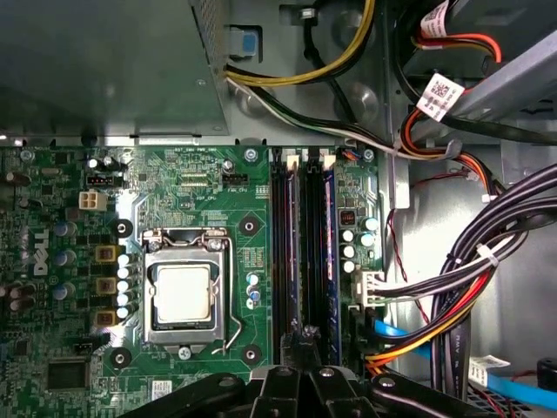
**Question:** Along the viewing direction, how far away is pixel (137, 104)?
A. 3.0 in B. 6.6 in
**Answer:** B. 6.6 in

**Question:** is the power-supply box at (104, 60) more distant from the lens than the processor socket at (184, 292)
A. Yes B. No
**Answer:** B. No

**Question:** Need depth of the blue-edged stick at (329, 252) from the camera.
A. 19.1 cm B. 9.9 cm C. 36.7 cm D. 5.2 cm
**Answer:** A. 19.1 cm

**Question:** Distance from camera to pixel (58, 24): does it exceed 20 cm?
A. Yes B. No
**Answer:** B. No

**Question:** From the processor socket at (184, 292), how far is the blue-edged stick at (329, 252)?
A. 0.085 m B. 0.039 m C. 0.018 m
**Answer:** A. 0.085 m

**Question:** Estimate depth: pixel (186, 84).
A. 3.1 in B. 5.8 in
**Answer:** B. 5.8 in

